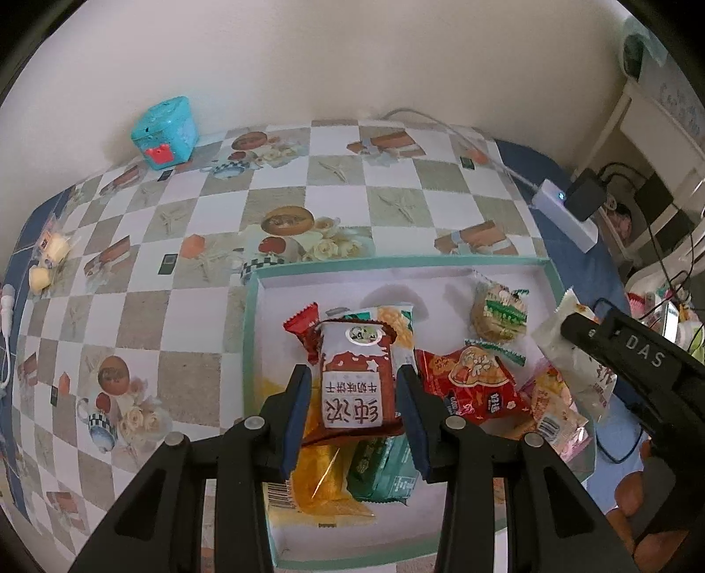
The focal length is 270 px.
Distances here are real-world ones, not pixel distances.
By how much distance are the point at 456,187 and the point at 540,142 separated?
29.3 centimetres

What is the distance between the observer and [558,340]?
139 mm

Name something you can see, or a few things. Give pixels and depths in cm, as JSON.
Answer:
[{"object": "green packet", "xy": [383, 472], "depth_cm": 14.1}, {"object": "round rice cracker", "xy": [498, 313], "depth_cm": 20.4}, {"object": "teal toy box", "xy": [165, 128], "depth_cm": 22.9}, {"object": "yellow packet", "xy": [321, 480], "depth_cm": 13.4}, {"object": "shallow teal-rimmed box", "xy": [396, 263], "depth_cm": 21.8}, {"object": "red packet", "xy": [471, 383], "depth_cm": 16.3}]

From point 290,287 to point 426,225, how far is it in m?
0.15

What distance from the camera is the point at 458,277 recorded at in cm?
24.1

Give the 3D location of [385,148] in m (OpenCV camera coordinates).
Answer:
(0.045, -0.205, 0.314)

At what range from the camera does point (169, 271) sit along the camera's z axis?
230 millimetres

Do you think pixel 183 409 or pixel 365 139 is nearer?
pixel 183 409

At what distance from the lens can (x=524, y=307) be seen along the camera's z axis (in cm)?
20.8

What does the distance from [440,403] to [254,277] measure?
0.538 ft

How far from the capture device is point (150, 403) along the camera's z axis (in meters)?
0.18

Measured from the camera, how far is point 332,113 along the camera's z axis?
13.12 inches

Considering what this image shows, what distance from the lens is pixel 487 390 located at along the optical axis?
159 millimetres

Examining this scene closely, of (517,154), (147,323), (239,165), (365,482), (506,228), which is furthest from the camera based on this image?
(517,154)

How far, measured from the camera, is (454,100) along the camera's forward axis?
309 mm

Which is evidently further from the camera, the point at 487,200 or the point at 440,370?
the point at 487,200

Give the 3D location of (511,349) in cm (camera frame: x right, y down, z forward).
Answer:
(14.6, 4.2, 21.4)

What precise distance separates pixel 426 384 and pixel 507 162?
1.241 feet
